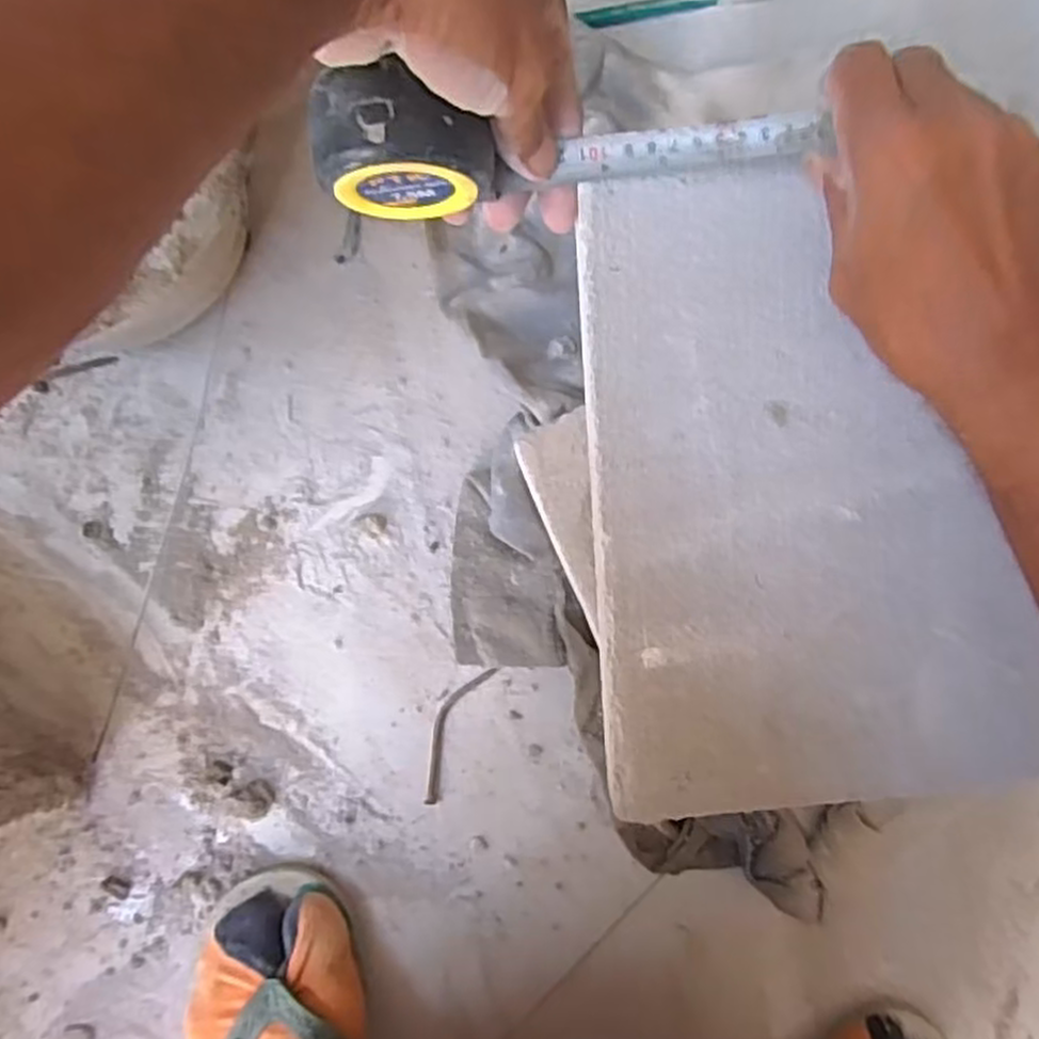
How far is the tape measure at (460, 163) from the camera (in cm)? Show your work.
Opposite edges: (314, 84), (811, 153)
Physical span ≈ 20.9 cm
Span in the image = √((811 − 314)² + (153 − 84)²) = 502 px
Focal length ≈ 810 px
Distance = focal length × physical span / span in the image = 810 × 20.9 / 502 = 33.7 cm
